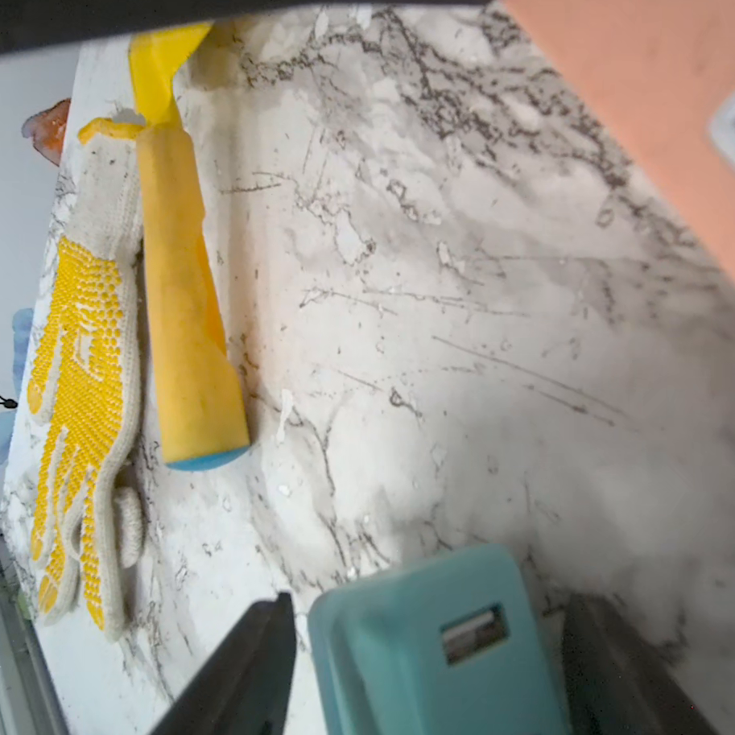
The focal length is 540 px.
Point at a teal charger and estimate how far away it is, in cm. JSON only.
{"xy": [444, 718], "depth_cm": 8.3}
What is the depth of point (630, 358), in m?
0.10
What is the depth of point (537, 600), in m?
0.11
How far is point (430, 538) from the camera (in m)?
0.12
